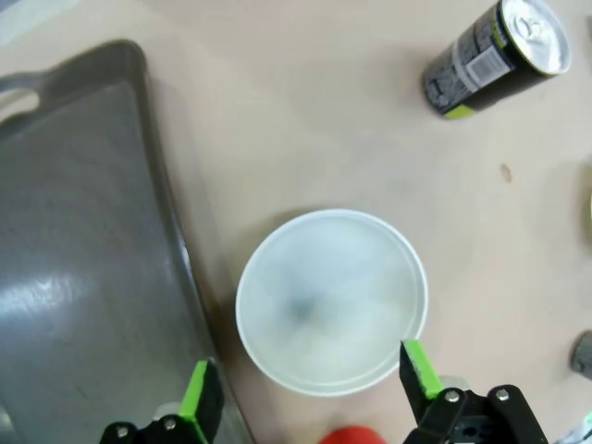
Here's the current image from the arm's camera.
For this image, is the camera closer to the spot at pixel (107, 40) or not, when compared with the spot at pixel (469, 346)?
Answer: Yes
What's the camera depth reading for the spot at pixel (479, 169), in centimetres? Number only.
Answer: 23.7
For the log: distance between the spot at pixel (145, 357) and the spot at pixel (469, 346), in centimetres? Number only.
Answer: 26.1
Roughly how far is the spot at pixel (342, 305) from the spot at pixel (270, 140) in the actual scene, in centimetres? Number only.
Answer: 12.6
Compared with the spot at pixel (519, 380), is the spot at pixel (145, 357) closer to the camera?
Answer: Yes
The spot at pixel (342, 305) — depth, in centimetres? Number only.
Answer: 23.4
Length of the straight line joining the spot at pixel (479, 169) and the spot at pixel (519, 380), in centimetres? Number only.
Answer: 21.3
